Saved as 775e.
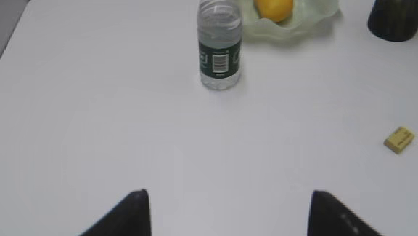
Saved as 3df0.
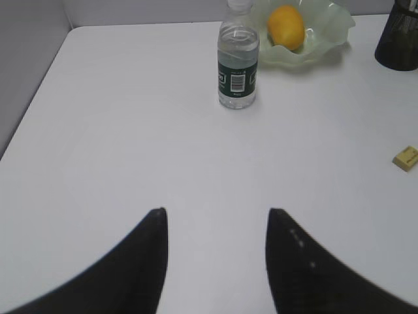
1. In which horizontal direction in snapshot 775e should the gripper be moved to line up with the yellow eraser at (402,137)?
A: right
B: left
A: right
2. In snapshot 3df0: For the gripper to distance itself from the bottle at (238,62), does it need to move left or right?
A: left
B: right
A: left
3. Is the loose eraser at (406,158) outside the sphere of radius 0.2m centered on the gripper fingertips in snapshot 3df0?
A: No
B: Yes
B: Yes
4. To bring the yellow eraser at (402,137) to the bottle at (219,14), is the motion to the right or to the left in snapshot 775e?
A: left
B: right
A: left
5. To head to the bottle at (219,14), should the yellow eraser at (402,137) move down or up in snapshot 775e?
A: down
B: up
B: up
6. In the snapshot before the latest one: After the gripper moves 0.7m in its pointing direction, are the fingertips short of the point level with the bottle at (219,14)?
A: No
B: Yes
A: No
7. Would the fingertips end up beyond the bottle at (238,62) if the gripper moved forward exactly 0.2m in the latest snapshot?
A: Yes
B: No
B: No
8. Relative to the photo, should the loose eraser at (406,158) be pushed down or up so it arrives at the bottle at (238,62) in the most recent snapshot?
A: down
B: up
B: up
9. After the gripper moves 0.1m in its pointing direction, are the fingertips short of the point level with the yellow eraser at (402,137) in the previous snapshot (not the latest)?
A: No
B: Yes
B: Yes
